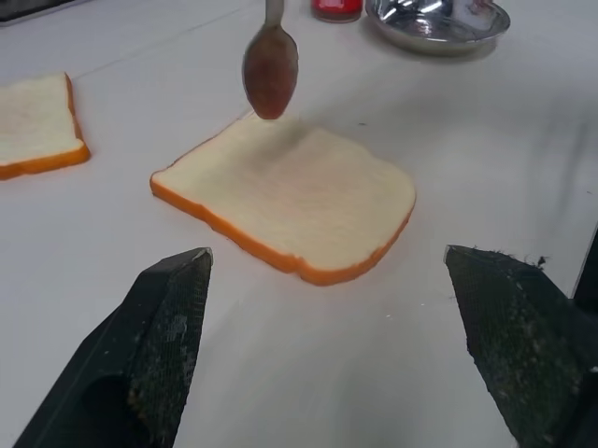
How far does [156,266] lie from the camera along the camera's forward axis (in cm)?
8.3

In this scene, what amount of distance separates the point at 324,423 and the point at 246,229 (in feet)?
0.334

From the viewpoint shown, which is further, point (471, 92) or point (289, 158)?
point (471, 92)

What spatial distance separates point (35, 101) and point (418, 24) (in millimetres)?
359

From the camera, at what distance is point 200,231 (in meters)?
0.208

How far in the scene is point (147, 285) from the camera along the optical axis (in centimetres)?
7.3

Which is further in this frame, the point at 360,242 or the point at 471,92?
the point at 471,92

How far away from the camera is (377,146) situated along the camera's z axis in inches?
10.21

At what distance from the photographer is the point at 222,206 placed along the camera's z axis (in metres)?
0.212

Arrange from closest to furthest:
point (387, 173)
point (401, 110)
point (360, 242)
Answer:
1. point (360, 242)
2. point (387, 173)
3. point (401, 110)

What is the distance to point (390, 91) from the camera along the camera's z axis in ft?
1.010

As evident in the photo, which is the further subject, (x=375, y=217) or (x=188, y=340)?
(x=375, y=217)

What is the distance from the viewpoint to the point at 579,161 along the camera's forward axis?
0.256m

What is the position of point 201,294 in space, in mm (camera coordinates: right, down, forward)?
(-25, 17, 94)

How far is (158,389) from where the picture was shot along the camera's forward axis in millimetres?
65

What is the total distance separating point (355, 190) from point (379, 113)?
0.318 ft

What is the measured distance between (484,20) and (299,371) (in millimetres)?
393

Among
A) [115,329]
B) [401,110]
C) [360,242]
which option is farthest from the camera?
[401,110]

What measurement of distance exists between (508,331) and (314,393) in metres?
0.099

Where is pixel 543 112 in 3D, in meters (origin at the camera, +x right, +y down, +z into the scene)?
(0.198, -0.095, 0.296)

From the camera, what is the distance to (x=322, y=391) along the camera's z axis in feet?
0.501

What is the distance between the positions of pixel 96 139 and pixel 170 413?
24.6 cm

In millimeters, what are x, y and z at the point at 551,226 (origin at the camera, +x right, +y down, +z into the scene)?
(151, -2, 218)
